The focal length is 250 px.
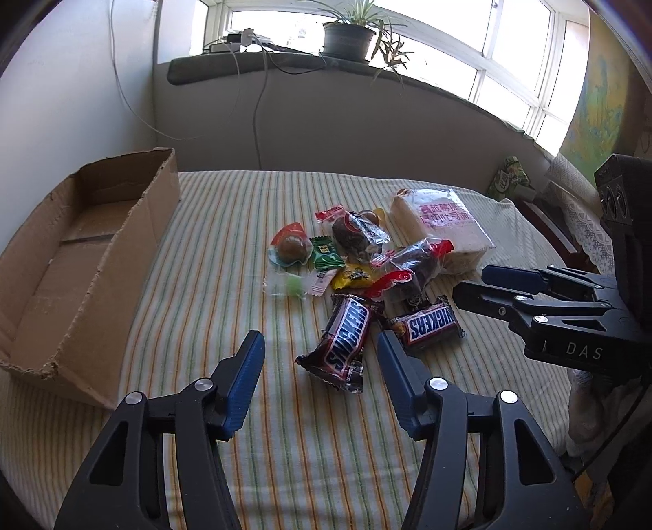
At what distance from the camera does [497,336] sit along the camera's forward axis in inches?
7.28

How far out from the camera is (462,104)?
22.23 inches

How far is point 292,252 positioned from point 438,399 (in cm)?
16.4

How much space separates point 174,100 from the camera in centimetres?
45.2

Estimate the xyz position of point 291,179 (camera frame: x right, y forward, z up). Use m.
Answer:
(-0.040, 0.316, 0.121)

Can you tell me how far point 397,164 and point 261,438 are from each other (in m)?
0.775

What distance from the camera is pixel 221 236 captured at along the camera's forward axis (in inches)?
8.80

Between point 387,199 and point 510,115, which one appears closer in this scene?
point 387,199

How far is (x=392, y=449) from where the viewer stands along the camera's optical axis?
0.385 feet

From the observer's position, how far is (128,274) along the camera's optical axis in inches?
5.40

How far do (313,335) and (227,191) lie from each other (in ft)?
0.675

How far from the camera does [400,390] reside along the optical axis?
0.259ft

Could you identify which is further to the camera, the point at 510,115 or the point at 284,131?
the point at 510,115

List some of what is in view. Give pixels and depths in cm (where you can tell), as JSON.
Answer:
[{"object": "potted plant", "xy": [351, 35]}, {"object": "striped tablecloth", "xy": [211, 244], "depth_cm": 21.4}, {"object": "lace-covered cabinet", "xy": [570, 192]}]

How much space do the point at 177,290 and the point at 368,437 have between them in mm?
172

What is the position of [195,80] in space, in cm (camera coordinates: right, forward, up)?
(-31.3, 43.0, 47.3)

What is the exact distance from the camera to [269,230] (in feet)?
0.785

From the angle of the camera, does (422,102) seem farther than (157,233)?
Yes
